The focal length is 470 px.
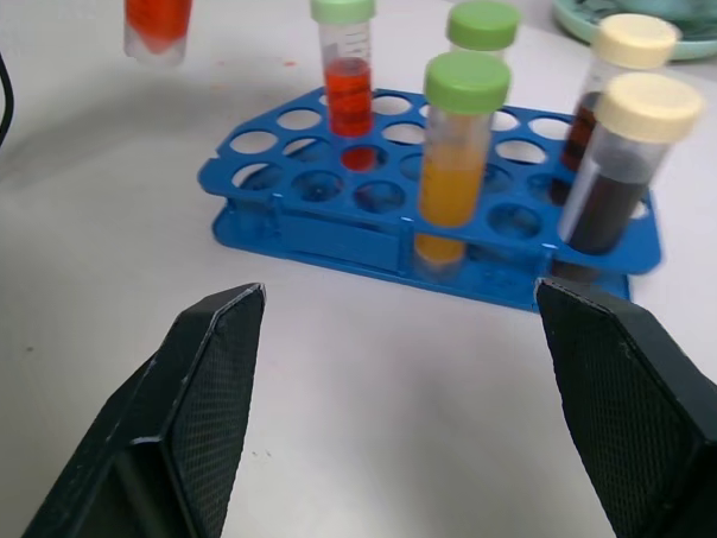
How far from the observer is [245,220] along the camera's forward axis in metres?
0.293

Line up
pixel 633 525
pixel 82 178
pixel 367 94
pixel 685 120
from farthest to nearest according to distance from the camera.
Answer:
pixel 82 178 > pixel 367 94 > pixel 685 120 > pixel 633 525

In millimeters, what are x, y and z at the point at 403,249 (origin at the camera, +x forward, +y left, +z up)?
(246, -23, 10)

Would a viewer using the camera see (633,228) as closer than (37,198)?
Yes

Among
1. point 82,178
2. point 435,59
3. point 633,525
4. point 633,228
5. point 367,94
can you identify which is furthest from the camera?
point 82,178

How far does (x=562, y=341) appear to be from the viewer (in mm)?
91

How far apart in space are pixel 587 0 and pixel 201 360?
1.983 ft

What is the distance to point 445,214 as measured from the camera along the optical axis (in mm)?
224

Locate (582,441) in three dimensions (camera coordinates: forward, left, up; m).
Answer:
(0.082, -0.039, -0.030)

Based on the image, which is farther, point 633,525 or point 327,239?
point 327,239

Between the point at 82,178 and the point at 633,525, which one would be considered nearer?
the point at 633,525

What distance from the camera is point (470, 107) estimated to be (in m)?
0.182

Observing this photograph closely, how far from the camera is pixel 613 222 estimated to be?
202 millimetres

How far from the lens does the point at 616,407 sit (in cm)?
7.2

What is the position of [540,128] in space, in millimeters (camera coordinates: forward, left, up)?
(310, -120, 93)

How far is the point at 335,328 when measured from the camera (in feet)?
0.799

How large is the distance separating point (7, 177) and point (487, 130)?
0.329 m

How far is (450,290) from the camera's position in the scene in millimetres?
255

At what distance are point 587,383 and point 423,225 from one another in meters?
0.156

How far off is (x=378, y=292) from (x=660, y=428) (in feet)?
0.655

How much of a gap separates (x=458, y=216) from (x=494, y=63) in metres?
0.069

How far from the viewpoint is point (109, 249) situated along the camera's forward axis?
0.282 meters
